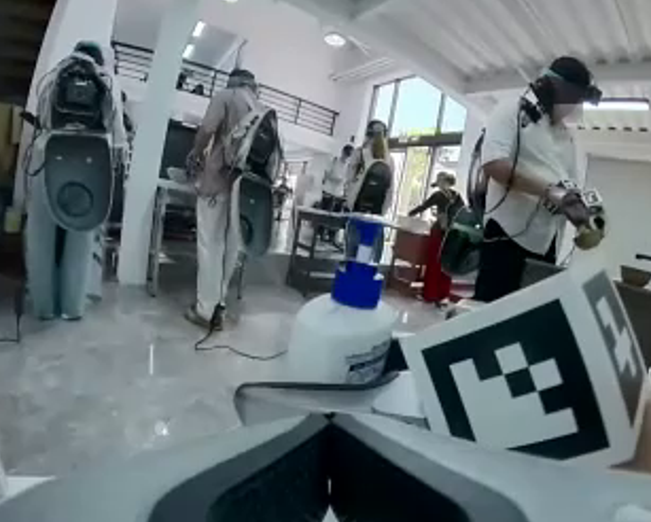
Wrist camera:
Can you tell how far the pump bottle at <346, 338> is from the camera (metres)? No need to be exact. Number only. 0.17
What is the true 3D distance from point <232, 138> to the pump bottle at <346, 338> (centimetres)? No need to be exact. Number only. 168
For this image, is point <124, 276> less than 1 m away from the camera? no
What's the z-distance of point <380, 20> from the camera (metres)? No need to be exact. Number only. 2.72
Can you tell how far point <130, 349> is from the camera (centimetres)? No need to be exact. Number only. 135
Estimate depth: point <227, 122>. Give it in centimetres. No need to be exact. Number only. 164
